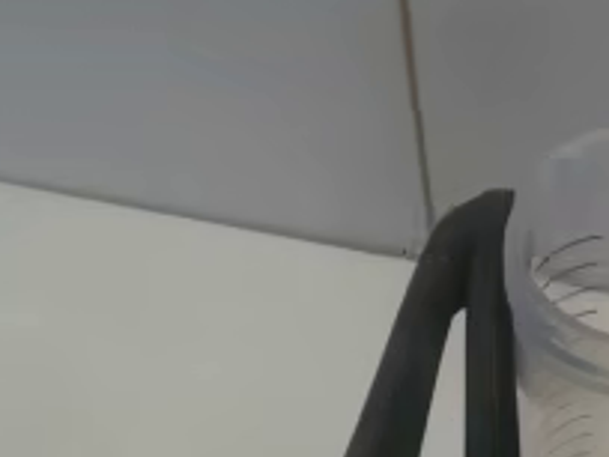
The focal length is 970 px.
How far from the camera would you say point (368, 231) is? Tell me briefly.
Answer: 46.2 cm or so.
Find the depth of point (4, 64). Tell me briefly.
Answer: Roughly 48.0 cm from the viewpoint.
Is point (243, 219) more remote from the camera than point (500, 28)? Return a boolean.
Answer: True
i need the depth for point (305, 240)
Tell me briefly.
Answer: 48.3 cm.
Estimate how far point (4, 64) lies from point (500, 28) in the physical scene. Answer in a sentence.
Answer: They're about 24.0 cm apart.
